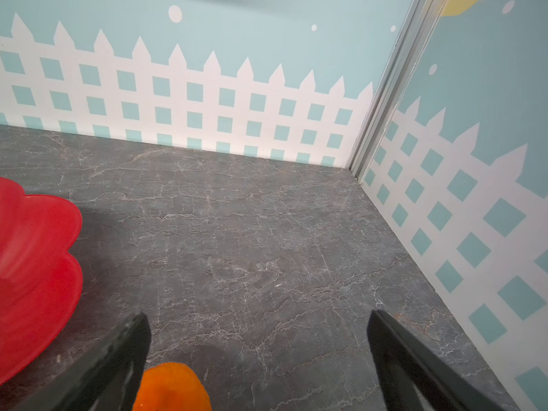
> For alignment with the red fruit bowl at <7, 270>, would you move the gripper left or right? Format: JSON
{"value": "left"}
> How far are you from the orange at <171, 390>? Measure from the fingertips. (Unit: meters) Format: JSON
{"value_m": 0.080}
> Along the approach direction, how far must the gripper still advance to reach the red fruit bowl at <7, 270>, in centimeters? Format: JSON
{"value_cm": 9.4}
